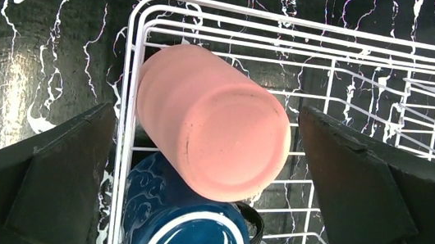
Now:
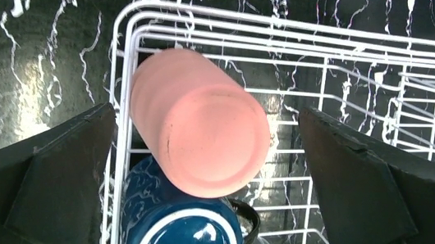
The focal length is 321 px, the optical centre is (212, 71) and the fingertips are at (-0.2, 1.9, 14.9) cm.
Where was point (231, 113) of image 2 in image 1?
[253, 114]
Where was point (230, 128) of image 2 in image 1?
[251, 129]
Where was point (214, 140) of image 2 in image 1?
[234, 142]
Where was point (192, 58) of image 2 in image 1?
[202, 55]
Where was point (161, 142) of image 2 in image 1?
[179, 143]
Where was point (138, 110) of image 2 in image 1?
[147, 107]
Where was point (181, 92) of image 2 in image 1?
[202, 91]
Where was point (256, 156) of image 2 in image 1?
[276, 160]
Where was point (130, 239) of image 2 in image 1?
[135, 241]
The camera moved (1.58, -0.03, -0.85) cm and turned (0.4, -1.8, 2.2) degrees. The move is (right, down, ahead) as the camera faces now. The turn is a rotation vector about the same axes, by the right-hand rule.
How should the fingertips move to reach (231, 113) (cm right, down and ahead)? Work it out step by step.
Match in image 1: (253, 114)
Lens distortion: small
Without the rotation = (253, 114) rotated by (-0.4, 1.8, -2.2) degrees = (265, 115)
Shift in x = 265 - 231 = 34 px
Pixels from centre = 265 - 212 = 53 px
Depth = (focal length * move right - pixels from centre * move ahead) / shift = (321 * 1.58 - 53 * (-0.85)) / 34 = (507.18 - (-45.05)) / 34 = 552.23 / 34 = 16.2 cm
Right of the camera = (x - centre x) * depth / focal length = (231 - 212) * 16.2 / 321 = 1.0 cm
Down from the camera = (y - centre y) * depth / focal length = (113 - 71) * 16.2 / 321 = 2.1 cm
Offset = (right, down, depth) - fingertips = (1.0, 2.1, 16.2) - (-0.2, 1.9, 14.9) = (1.2, 0.2, 1.3) cm
Would the fingertips close on that exact spot? maybe
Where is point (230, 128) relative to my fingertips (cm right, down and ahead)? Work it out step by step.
Match in image 1: (251, 129)
Lens distortion: small
Without the rotation = (251, 129) rotated by (-0.4, 1.8, -2.2) degrees = (264, 130)
Shift in x = 264 - 230 = 34 px
Pixels from centre = 264 - 212 = 52 px
Depth = (focal length * move right - pixels from centre * move ahead) / shift = (321 * 1.58 - 52 * (-0.85)) / 34 = (507.18 - (-44.2)) / 34 = 551.38 / 34 = 16.2 cm
Right of the camera = (x - centre x) * depth / focal length = (230 - 212) * 16.2 / 321 = 0.9 cm
Down from the camera = (y - centre y) * depth / focal length = (128 - 71) * 16.2 / 321 = 2.9 cm
Offset = (right, down, depth) - fingertips = (0.9, 2.9, 16.2) - (-0.2, 1.9, 14.9) = (1.1, 1.0, 1.3) cm
Would the fingertips close on that exact spot? maybe
